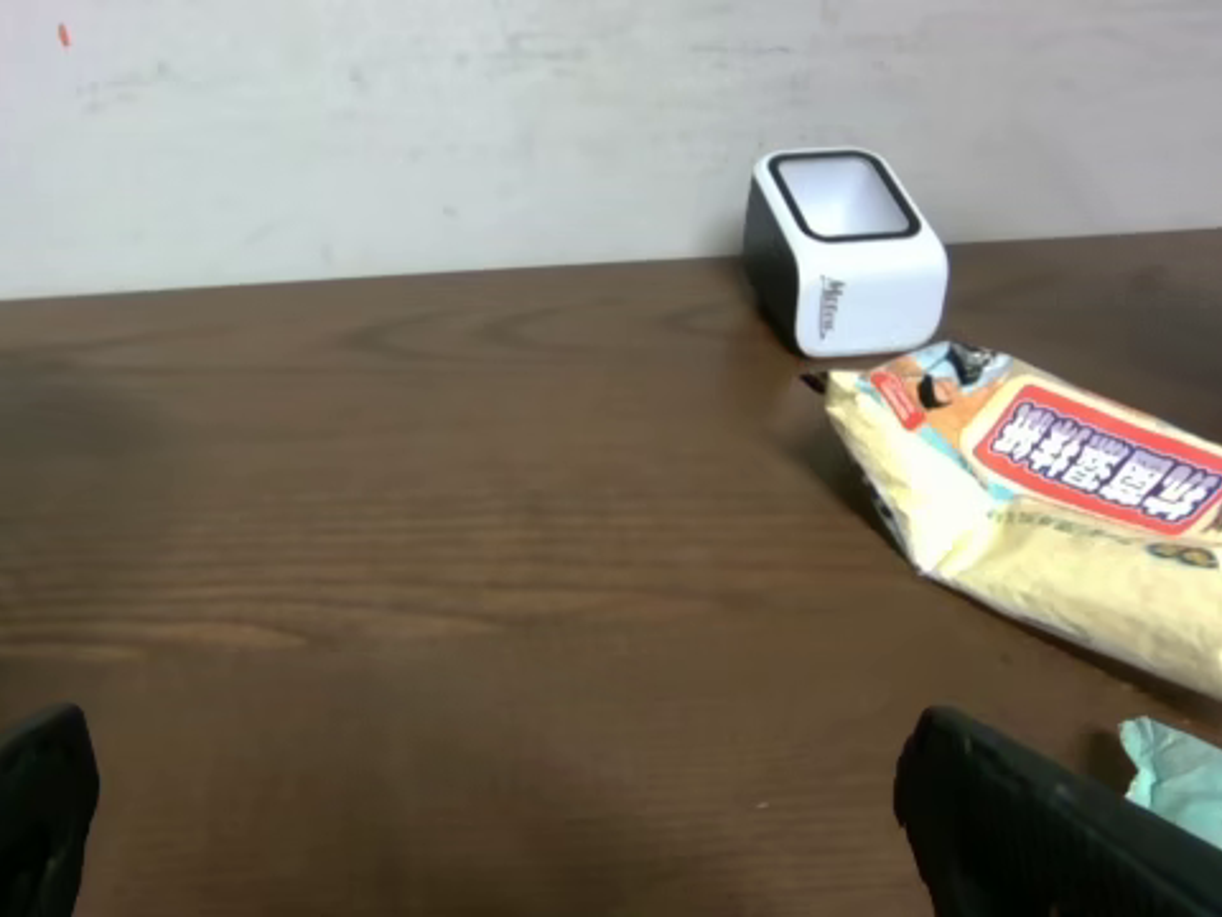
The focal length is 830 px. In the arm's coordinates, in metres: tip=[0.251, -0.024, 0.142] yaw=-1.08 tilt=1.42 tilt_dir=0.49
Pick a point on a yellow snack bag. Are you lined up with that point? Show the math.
Yellow snack bag: pixel (1108, 526)
Where the gripper would land if it went straight down: below the image
Error right in the image ≈ 0.228 m
Error up in the image ≈ 0.175 m
Image right, in the arm's axes = (cos(yaw), sin(yaw)) = (cos(-1.08), sin(-1.08)) = (0.471, -0.882)
Image up, in the arm's axes = (-sin(yaw), cos(yaw)) = (0.882, 0.471)
Move = error right × image right + error up × image up = 0.228 × (0.471, -0.882) + 0.175 × (0.882, 0.471) = (0.262, -0.119) m
Goal = tip + move = (0.251, -0.024) + (0.262, -0.119) = (0.513, -0.143) m
Length of the move = √(0.262² + (-0.119)²) = 0.288 m
Lined up (within 0.02 m)? 0.288 ≥ 0.02, so no
